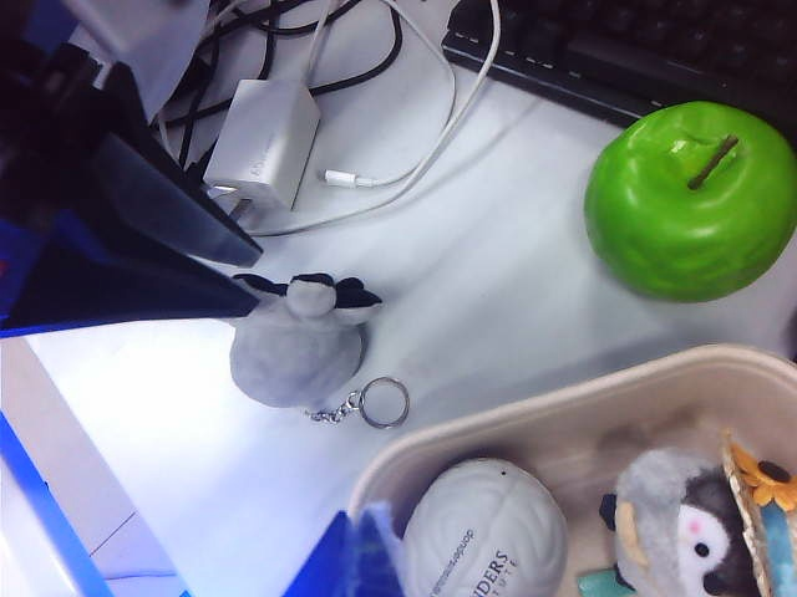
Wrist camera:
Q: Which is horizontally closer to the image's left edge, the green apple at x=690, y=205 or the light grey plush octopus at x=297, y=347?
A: the light grey plush octopus
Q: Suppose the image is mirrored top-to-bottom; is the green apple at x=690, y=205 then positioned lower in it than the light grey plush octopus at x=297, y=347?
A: yes
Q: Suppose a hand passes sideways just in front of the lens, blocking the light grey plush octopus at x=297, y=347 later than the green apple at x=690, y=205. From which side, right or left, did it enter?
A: right
